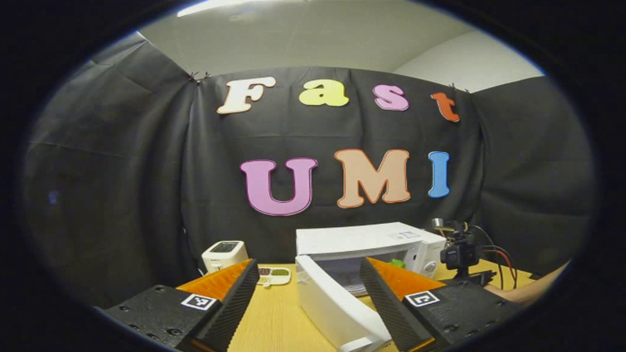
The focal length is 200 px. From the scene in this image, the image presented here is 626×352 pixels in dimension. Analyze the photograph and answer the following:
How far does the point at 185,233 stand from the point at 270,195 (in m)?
0.460

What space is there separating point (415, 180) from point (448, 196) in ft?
0.774

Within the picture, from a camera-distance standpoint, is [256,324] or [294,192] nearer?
[256,324]

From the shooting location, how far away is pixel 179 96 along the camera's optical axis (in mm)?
670

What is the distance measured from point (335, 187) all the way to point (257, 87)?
605mm

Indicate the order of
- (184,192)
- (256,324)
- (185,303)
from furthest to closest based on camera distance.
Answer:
(184,192) > (256,324) > (185,303)

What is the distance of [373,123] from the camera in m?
0.783

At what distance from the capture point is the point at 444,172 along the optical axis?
796 mm

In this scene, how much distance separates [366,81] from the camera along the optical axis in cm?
79.2

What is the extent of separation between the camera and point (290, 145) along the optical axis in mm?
757

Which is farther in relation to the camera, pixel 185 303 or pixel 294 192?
pixel 294 192

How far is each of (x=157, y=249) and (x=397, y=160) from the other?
1099 mm

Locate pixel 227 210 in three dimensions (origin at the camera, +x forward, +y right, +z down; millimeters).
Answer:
(729, -355, 158)

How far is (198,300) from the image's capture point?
59 millimetres

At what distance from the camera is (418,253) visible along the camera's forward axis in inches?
16.50

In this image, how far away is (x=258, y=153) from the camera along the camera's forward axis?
0.748m

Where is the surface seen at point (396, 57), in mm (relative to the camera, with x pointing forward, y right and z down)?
(955, 547, -896)

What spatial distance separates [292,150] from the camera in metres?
0.757

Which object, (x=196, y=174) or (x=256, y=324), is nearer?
(x=256, y=324)

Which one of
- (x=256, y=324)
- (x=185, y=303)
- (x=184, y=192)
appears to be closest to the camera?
(x=185, y=303)

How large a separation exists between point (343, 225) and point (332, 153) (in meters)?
0.333

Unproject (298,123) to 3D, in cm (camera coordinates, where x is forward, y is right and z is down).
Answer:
(76.3, -5.8, -24.4)

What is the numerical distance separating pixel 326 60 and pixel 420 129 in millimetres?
799
